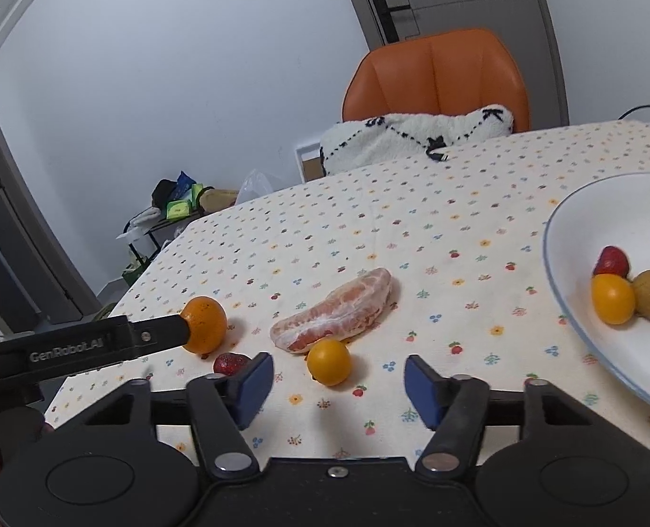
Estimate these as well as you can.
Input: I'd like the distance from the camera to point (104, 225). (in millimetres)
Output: about 2130 mm
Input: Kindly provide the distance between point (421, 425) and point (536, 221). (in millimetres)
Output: about 182 mm
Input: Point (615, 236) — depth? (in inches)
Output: about 6.7 in
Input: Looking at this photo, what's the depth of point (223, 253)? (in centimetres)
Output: about 38.9 cm
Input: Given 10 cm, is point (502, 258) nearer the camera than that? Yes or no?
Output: no
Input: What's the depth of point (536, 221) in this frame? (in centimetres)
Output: about 23.5 cm
